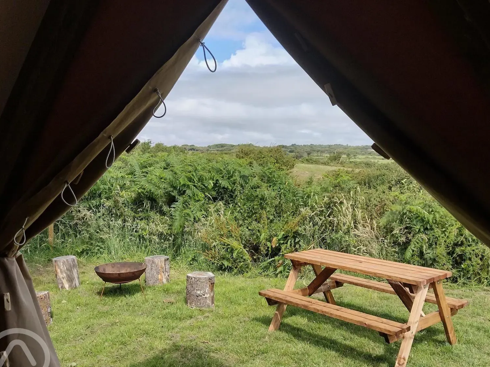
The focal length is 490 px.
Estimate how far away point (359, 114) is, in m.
2.139
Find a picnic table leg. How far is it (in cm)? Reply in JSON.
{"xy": [409, 333], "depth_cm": 387.9}
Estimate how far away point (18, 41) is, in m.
2.378
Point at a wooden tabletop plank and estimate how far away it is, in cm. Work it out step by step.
Position in the image: (370, 266)
Endpoints: (284, 255), (448, 276)
Size in pixels = sqrt((448 - 284)^2 + (276 - 255)^2) = 165 px
Real size ≈ 145.0 cm
Depth = focal length * real size / size in pixels = 490 * 145.0 / 165 = 430.6 cm
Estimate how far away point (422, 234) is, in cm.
618.3
